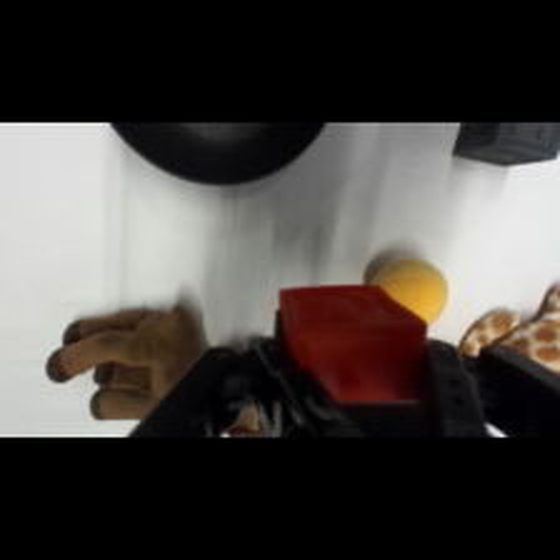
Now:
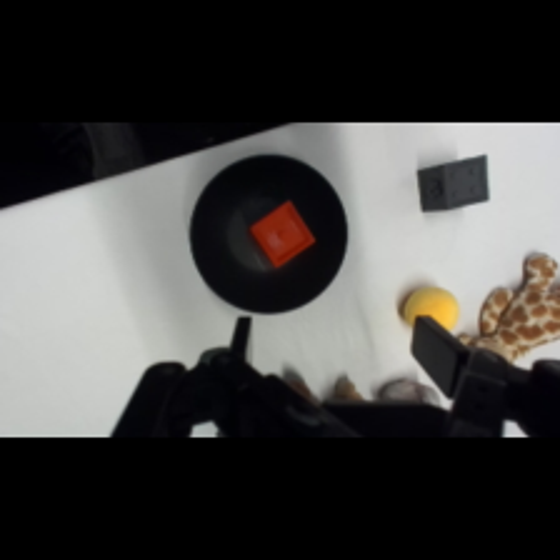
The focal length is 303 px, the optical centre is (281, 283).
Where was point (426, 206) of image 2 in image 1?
[461, 146]
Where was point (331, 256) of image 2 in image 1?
[299, 137]
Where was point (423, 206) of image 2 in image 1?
[457, 147]
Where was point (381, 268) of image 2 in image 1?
[365, 212]
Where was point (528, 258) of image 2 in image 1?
[555, 288]
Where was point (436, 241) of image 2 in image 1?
[452, 207]
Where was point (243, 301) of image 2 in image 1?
[140, 142]
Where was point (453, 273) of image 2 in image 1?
[456, 263]
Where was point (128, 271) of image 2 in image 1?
out of view
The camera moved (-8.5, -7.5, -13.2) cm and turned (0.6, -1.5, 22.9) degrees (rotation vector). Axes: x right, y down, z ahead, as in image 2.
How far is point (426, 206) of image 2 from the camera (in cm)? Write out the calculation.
Same point in image 1: (461, 146)
Lens distortion: small
Corrected for the turn = (461, 146) rotated by (-0.6, 1.5, -22.9) degrees = (403, 87)
Disparity in y = 87 - 206 = -119 px
Pixels from centre = 87 - 283 = -196 px
Depth = (focal length * move down - pixels from centre * move ahead) / disparity = (303 * (-7.5) - (-196) * (-13.2)) / (-119) = (-2272.5 - 2587.2) / (-119) = -4859.7 / (-119) = 40.8 cm
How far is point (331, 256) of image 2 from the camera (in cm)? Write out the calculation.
Same point in image 1: (299, 137)
Lens distortion: small
Corrected for the turn = (299, 137) rotated by (-0.6, 1.5, -22.9) degrees = (249, 144)
Disparity in y = 144 - 256 = -112 px
Pixels from centre = 144 - 283 = -139 px
Depth = (focal length * move down - pixels from centre * move ahead) / disparity = (303 * (-7.5) - (-139) * (-13.2)) / (-112) = (-2272.5 - 1834.8) / (-112) = -4107.3 / (-112) = 36.7 cm
